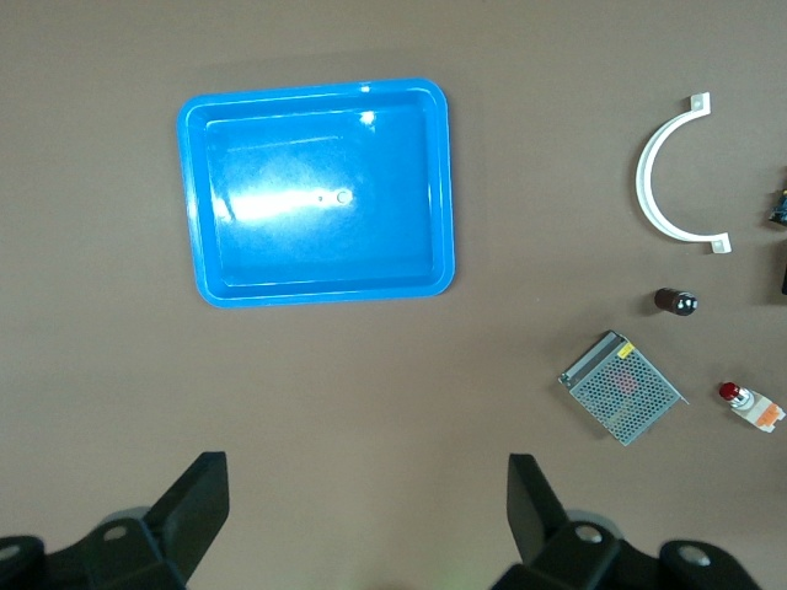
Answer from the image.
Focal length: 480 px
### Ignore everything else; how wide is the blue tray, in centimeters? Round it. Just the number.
33

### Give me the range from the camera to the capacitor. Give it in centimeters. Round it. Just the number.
58

